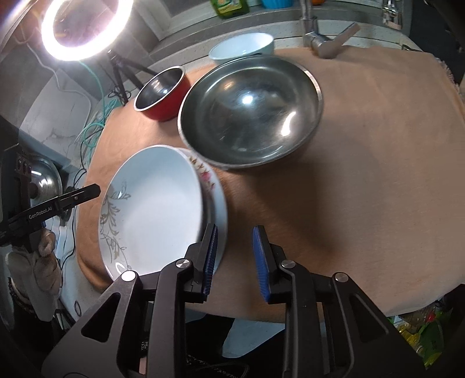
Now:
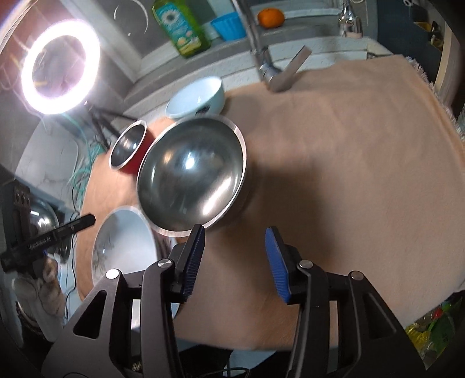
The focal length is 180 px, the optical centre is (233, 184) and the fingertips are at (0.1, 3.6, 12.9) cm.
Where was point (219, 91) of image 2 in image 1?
[270, 44]
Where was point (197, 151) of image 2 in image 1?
[257, 87]
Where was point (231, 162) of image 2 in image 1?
[298, 103]
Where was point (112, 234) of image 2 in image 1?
[130, 181]
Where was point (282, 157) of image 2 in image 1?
[336, 112]
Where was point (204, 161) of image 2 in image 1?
[265, 99]
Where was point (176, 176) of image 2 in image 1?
[229, 108]
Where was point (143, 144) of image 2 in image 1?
[178, 88]
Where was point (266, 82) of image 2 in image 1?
[313, 47]
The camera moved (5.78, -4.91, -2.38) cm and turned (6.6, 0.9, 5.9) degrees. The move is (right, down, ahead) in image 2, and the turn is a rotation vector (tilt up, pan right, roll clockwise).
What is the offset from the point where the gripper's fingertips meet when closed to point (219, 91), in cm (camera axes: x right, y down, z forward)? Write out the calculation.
In image 1: (270, 44)
Lens distortion: too large to triangulate
Estimated depth ≈ 25.3 cm
Right of the camera ≈ -2.2 cm
Down from the camera ≈ -14.4 cm
From the fingertips = (right, down, depth) − fingertips = (-2.2, -14.4, 25.3) − (0.1, 3.6, 12.9) = (-2.3, -18.0, 12.4) cm
Would the fingertips close on that exact spot? no
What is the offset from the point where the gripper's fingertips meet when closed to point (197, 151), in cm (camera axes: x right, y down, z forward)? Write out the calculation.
In image 1: (257, 87)
Lens distortion: large, but it mostly cancels out here
Without the rotation = (257, 87) rotated by (-6.6, -0.9, -5.9) degrees = (244, 111)
Disparity in x = 244 − 197 = 47 px
Pixels from centre = 244 − 233 = 11 px
Depth = (focal length × move right − pixels from centre × move ahead) ÷ disparity = (180 × 5.78 − 11 × (-2.38)) ÷ 47 = (1040.4 − (-26.18)) ÷ 47 = 1066.58 ÷ 47 = 22.7 cm
Right of the camera ≈ -4.7 cm
Down from the camera ≈ -4.3 cm
From the fingertips = (right, down, depth) − fingertips = (-4.7, -4.3, 22.7) − (0.1, 3.6, 12.9) = (-4.8, -7.9, 9.8) cm
Would the fingertips close on that exact spot? no
